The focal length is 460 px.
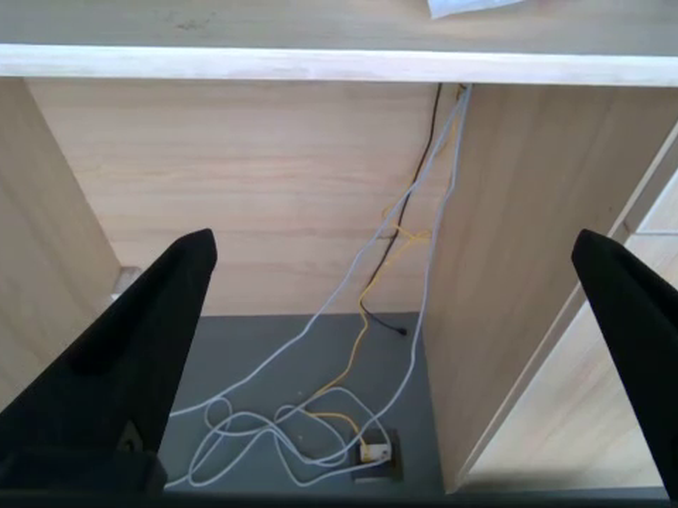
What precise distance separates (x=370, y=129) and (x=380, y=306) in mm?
553

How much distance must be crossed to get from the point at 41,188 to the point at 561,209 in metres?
0.869

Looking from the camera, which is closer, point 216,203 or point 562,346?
point 562,346

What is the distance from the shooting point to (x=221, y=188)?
3.329 feet

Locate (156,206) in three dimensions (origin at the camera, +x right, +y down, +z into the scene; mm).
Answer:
(-392, -100, 1054)

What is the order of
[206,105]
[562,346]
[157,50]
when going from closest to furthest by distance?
[157,50] → [562,346] → [206,105]

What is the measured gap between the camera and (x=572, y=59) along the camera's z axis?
0.209 meters

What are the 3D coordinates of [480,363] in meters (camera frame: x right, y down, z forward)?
(0.243, 0.188, 0.795)

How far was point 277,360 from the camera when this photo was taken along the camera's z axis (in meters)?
1.252

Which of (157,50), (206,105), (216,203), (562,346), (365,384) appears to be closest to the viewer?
(157,50)

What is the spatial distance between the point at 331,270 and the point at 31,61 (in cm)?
99.6

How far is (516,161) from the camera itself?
2.117 feet

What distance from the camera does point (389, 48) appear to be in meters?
0.209

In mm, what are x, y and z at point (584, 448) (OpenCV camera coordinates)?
(395, 313, 738)

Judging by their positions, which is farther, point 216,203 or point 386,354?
point 386,354

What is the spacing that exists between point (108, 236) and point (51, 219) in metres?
0.199

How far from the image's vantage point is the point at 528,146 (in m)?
0.610

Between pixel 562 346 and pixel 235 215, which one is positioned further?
pixel 235 215

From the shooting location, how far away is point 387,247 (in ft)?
3.701

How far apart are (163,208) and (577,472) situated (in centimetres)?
97.0

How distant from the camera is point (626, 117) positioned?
0.412 meters

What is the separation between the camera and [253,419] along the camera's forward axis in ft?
3.793

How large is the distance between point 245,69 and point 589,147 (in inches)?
15.39
